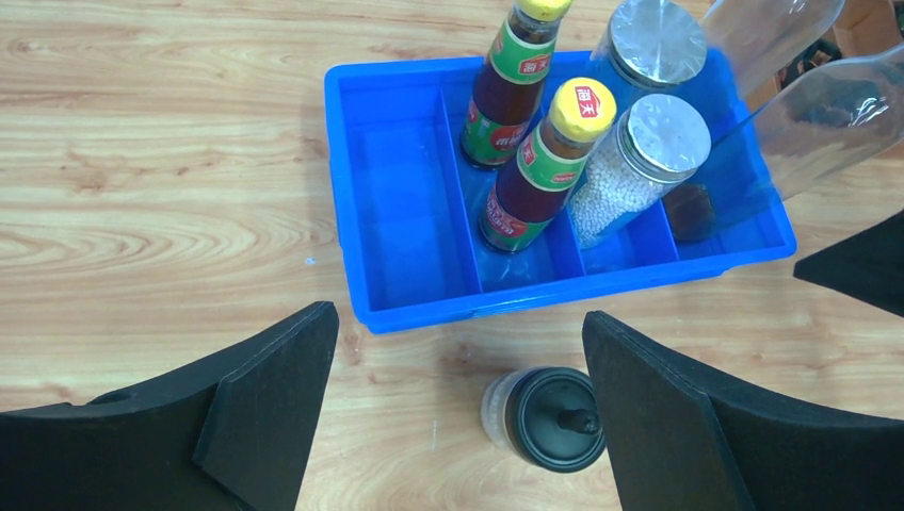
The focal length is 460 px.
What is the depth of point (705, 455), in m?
0.075
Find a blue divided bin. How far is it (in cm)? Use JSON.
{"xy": [428, 279], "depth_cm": 39.6}
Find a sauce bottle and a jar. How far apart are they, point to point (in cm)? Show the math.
Sauce bottle: at (510, 80), depth ≈ 30.6 cm
Jar: at (650, 153), depth ≈ 27.8 cm
Offset in the image plane ≈ 9.9 cm
Depth offset = 30.6 - 27.8 = 2.8 cm
Straight-line distance = √(offset in the image plane² + depth offset²) = √(9.9² + 2.8²) = 10.3 cm
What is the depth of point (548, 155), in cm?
26.2
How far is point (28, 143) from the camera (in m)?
0.378
